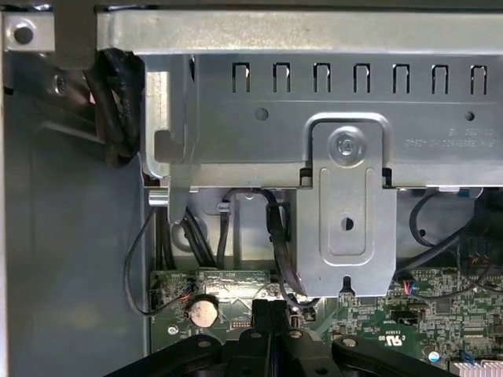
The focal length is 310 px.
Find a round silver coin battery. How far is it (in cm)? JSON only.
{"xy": [205, 312], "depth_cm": 22.4}
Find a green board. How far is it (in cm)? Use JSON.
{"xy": [440, 315], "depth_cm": 23.4}
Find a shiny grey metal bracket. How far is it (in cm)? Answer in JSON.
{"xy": [346, 228], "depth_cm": 14.8}
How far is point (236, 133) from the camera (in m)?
0.146
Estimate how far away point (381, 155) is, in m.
0.148
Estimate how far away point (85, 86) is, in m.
0.136
